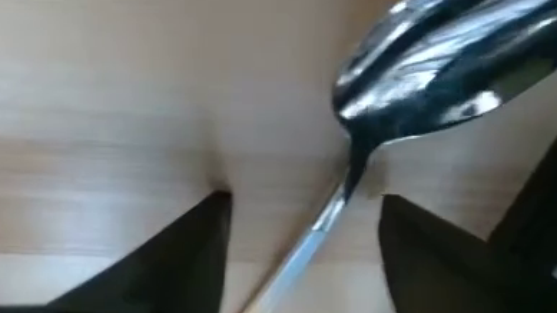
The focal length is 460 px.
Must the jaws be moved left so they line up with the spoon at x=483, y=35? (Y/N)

N

